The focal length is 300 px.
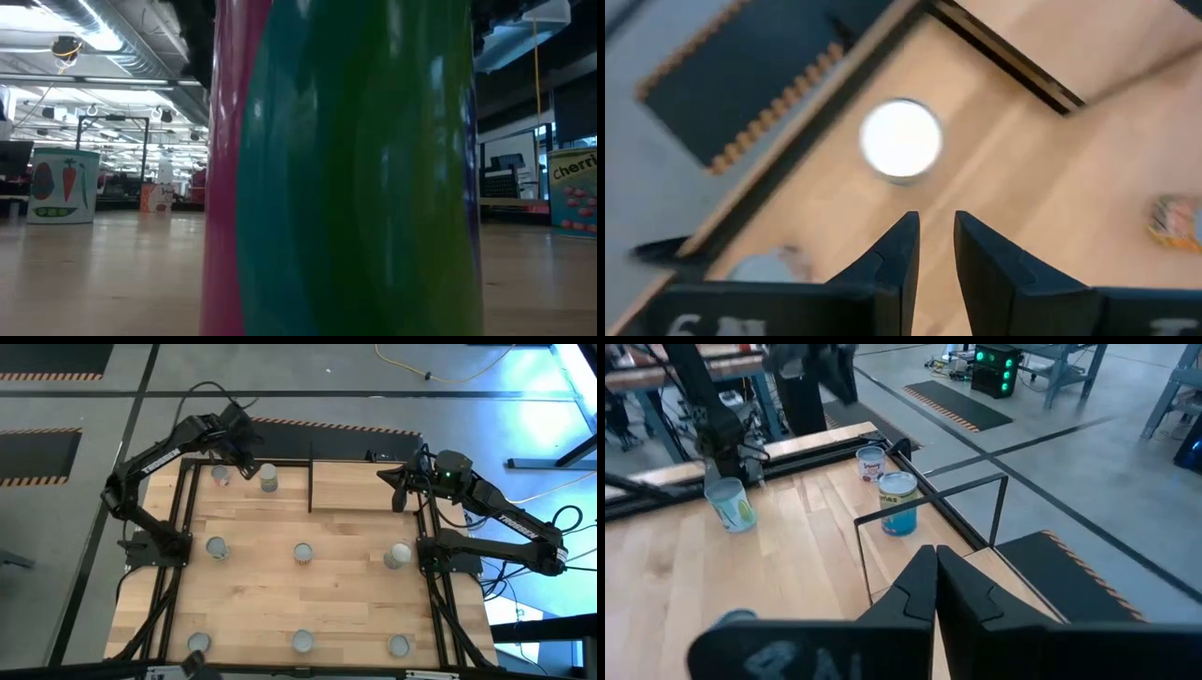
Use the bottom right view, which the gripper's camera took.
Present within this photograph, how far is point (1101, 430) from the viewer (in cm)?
271.7

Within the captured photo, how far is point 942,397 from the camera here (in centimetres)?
348.2

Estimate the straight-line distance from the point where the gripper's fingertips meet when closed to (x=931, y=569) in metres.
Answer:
0.03

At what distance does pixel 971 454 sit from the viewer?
247.7cm

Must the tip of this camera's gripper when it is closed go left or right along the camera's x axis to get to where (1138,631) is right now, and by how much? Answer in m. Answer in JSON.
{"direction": "right", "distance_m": 0.017}

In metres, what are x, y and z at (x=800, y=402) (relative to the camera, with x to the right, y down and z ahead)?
(-0.851, -0.888, 2.480)

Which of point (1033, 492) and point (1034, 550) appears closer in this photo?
point (1034, 550)

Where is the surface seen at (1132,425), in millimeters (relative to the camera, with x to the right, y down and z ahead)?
(2130, -781, 2770)

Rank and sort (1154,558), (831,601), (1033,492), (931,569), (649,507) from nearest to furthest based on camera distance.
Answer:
1. (931,569)
2. (831,601)
3. (649,507)
4. (1154,558)
5. (1033,492)

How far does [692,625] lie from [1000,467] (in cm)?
220.3

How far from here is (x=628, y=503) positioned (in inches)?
25.21

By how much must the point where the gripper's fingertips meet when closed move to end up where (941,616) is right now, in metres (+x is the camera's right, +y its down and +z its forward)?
(0.001, 0.014, -0.018)

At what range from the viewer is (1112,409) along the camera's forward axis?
305.6 centimetres

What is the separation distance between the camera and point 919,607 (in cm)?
6.3

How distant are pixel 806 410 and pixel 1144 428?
9.615ft

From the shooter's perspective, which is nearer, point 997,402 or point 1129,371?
point 997,402

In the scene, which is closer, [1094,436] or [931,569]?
[931,569]

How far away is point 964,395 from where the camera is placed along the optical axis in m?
3.53

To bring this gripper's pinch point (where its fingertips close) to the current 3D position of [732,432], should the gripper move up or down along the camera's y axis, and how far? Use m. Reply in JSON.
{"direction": "up", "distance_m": 0.179}

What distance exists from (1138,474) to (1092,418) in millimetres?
998

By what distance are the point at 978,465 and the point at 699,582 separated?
212.2 cm

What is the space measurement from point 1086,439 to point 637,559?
3.00m

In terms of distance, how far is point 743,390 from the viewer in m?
2.18

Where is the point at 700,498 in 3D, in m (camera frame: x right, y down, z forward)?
(-0.457, -0.026, 0.674)

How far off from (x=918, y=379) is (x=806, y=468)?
373.0 centimetres

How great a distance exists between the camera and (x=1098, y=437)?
2613mm

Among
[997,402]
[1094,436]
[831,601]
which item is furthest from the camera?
[997,402]
